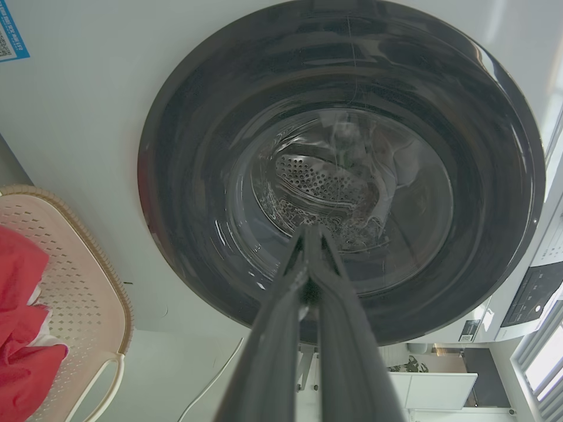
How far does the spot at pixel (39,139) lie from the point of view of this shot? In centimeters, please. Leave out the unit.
40.9
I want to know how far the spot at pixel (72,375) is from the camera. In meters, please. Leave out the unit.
0.431
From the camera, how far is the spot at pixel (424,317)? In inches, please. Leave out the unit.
16.3
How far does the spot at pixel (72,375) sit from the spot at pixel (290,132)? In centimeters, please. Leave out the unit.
48.0
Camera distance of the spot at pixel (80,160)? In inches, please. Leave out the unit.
16.3
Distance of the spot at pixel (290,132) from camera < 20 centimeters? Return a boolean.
false
